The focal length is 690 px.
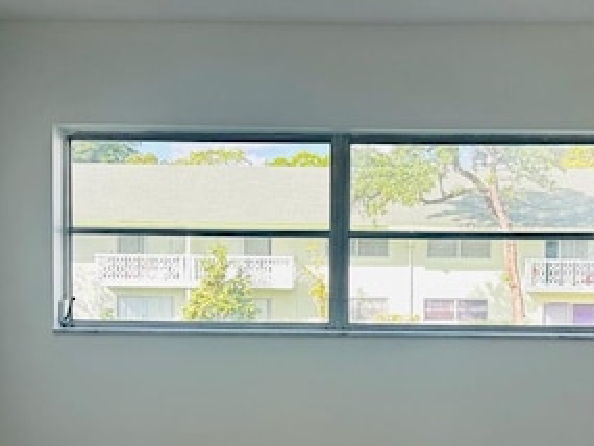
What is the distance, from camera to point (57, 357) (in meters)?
3.32

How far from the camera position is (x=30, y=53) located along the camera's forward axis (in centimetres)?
343

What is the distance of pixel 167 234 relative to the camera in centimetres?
338

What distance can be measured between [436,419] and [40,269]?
1990 mm

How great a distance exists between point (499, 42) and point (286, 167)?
112cm

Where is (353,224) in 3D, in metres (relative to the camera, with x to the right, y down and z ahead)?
(0.27, 0.01, 3.30)

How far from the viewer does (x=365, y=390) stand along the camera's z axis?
316 cm

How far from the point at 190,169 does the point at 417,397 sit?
152cm

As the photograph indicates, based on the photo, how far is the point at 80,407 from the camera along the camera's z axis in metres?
3.30

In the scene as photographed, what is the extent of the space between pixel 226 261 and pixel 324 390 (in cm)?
77

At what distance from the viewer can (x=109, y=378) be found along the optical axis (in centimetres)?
329

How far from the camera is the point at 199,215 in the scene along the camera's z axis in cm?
337

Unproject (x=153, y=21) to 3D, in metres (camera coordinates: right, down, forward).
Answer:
(-0.63, -0.89, 3.35)

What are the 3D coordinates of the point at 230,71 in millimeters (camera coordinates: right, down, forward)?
(-292, -673, 3322)

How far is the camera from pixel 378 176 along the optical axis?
3.30 metres

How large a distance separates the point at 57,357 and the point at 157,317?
19.5 inches

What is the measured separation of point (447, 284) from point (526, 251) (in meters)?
0.40

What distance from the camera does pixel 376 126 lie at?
3.23 meters
